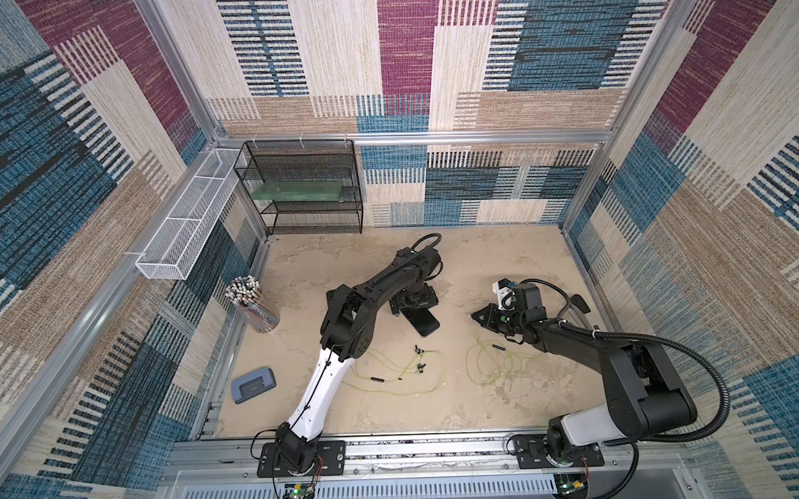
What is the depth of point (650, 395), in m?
0.448
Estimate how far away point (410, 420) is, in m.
0.806
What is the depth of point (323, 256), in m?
1.156
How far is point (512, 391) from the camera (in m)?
0.847
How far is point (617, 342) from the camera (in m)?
0.522
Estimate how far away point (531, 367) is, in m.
0.886
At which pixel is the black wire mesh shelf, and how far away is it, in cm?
(305, 185), 110.2 cm
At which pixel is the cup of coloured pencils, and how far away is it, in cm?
(262, 315), 91.2 cm
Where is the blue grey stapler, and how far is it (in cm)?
(260, 380), 84.8 cm
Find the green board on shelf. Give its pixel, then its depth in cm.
(274, 190), 99.6 cm
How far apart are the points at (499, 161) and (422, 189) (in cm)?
27.9
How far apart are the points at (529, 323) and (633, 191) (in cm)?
53.9
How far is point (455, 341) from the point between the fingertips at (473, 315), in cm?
9.2
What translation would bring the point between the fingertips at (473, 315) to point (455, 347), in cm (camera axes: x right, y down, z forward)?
-5.3, 9.3, -0.7
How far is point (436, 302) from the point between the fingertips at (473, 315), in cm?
11.5
